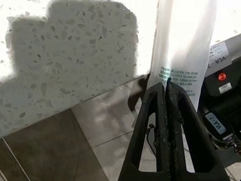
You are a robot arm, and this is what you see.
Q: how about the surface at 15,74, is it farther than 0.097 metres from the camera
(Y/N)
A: Y.
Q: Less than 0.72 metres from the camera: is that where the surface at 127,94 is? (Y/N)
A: N.
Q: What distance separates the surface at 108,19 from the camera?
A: About 0.148 metres.
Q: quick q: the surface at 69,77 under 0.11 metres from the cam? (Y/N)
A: N.
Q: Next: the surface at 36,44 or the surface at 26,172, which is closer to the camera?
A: The surface at 36,44.
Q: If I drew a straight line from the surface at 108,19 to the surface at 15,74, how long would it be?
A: About 0.061 metres.
